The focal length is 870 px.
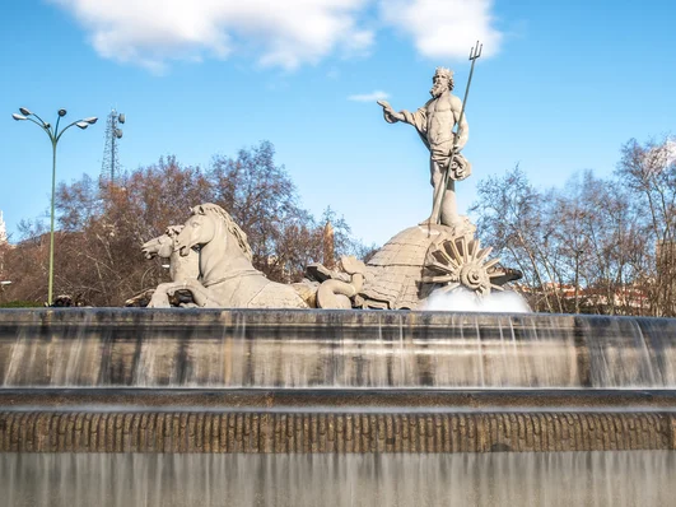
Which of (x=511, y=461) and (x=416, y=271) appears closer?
(x=511, y=461)

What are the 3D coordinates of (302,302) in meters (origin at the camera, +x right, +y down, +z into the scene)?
(-0.49, 0.67, 11.88)

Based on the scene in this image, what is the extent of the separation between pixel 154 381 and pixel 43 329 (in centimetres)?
118

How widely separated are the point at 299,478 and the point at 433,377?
6.84ft

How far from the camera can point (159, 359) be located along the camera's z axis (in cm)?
818

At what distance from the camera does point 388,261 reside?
1445cm

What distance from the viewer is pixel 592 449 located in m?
6.73

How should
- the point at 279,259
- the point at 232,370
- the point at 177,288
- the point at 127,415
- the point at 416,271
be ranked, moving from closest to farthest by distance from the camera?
the point at 127,415 → the point at 232,370 → the point at 177,288 → the point at 416,271 → the point at 279,259

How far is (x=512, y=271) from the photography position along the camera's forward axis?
49.4ft

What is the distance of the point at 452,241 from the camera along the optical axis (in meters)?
14.3

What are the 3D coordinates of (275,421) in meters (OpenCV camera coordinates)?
(-0.47, 1.26, 6.55)

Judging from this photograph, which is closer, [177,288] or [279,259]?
[177,288]

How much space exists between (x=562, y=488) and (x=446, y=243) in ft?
25.6

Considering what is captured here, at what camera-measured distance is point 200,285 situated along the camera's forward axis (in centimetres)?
1163

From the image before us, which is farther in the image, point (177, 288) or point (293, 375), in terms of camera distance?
point (177, 288)

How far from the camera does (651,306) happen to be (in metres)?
36.7

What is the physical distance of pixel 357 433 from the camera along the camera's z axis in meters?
6.55

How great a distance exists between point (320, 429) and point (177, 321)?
7.39 feet

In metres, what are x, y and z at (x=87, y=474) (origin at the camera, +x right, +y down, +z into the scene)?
(-1.93, 1.70, 6.71)

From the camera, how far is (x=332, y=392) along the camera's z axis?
7080 millimetres

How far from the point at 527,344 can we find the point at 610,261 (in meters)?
33.4

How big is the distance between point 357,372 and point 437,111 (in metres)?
8.33

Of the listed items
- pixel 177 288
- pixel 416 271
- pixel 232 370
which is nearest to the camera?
pixel 232 370
